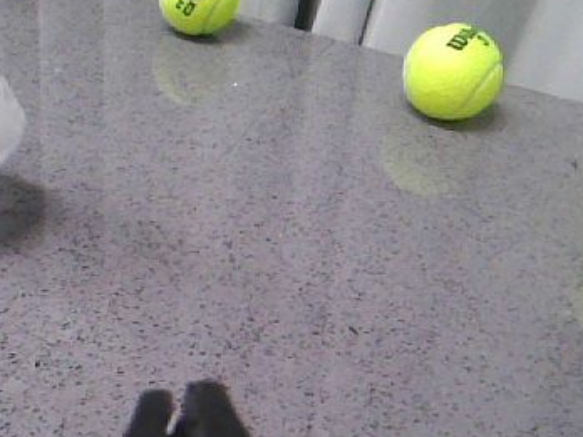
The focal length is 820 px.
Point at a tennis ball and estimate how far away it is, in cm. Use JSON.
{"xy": [451, 67], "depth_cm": 56.5}
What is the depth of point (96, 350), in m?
0.373
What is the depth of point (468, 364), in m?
0.392
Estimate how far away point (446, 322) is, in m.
0.416
